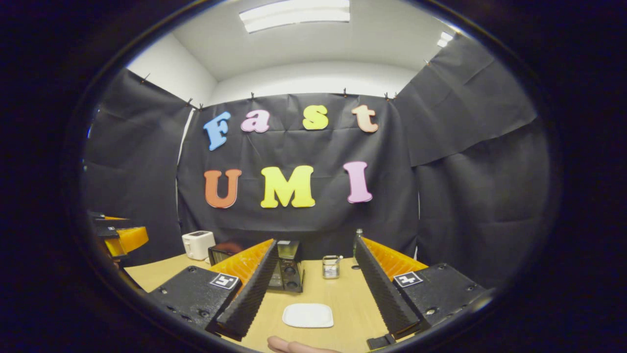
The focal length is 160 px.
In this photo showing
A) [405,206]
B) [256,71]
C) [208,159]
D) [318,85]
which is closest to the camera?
[405,206]

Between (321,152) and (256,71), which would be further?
(256,71)

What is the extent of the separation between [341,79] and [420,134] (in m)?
1.35

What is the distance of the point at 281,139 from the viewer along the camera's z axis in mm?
1135

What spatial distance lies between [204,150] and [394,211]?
159.6 centimetres

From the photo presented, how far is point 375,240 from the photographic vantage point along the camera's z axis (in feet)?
3.00

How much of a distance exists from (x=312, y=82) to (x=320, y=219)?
164.5cm

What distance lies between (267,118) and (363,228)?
3.892ft

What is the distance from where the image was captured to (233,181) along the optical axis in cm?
103.7

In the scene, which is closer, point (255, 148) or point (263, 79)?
point (255, 148)

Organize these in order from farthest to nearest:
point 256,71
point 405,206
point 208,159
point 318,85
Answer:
point 256,71
point 318,85
point 208,159
point 405,206

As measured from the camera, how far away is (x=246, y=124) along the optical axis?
45.18 inches

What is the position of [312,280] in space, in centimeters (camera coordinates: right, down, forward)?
(-0.8, 49.8, 56.0)

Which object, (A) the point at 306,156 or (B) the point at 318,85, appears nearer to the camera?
(A) the point at 306,156

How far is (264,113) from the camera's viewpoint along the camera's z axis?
1.18m

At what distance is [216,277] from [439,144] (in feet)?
3.66

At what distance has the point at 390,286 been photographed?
0.210 feet

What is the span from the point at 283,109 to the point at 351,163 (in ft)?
2.51

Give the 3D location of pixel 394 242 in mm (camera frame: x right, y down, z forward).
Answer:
(546, 480, 893)

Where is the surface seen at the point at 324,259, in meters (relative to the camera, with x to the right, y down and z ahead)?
(0.046, 0.412, 0.642)

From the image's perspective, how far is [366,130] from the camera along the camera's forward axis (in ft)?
3.69

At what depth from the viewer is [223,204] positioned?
0.99 meters

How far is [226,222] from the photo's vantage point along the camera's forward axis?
963mm
